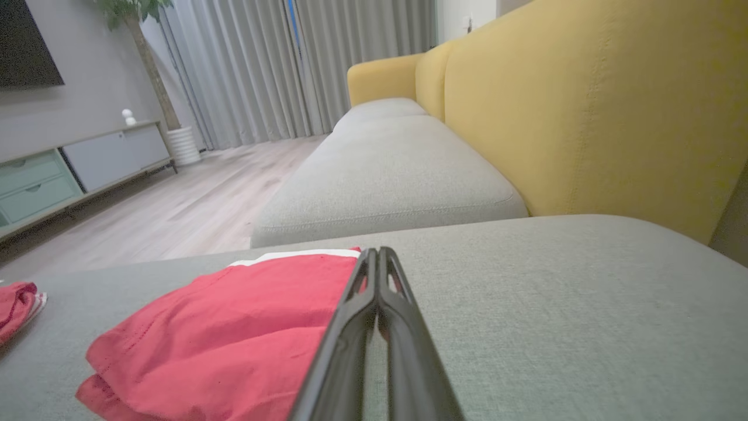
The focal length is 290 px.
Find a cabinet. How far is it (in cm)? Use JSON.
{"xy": [111, 155], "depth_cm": 202.9}
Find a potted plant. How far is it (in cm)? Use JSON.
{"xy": [183, 145], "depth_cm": 278.8}
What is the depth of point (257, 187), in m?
1.927
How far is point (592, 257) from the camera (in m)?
0.292
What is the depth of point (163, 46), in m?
2.985
